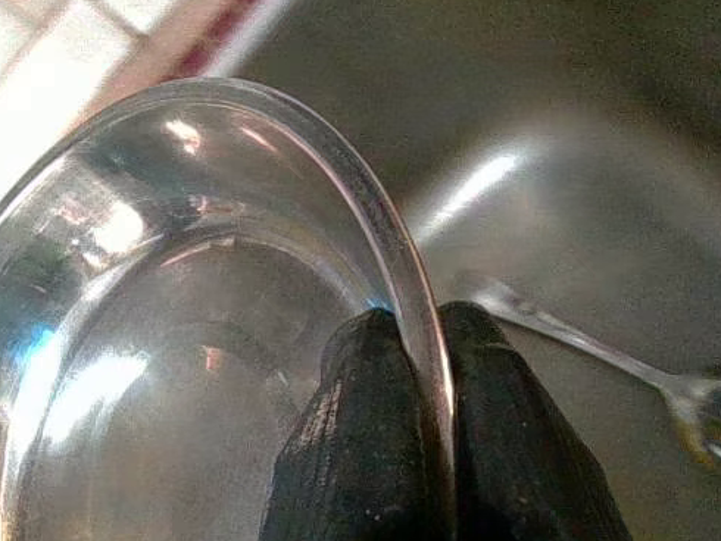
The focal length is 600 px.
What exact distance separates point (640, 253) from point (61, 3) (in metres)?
0.298

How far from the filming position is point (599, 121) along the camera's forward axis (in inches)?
10.51

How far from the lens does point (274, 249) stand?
0.142 metres

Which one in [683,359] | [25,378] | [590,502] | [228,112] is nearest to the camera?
[590,502]

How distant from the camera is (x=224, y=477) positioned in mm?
133

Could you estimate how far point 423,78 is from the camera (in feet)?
0.886

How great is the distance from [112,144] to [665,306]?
215 millimetres

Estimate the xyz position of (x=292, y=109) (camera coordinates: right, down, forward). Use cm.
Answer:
(-1.2, -2.9, 10.8)

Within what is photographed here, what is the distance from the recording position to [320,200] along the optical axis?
11.9 centimetres

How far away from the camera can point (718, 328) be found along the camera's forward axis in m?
0.226

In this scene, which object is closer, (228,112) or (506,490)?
(506,490)

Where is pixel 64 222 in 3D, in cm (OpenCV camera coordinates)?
(-8.5, -1.4, 16.9)

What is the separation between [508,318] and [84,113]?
0.806 ft

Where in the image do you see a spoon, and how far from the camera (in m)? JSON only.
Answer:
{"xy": [655, 381], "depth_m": 0.230}

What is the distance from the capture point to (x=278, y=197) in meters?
0.133

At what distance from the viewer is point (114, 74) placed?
1.032ft

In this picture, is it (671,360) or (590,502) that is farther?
(671,360)

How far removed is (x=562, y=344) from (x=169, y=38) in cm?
23.4
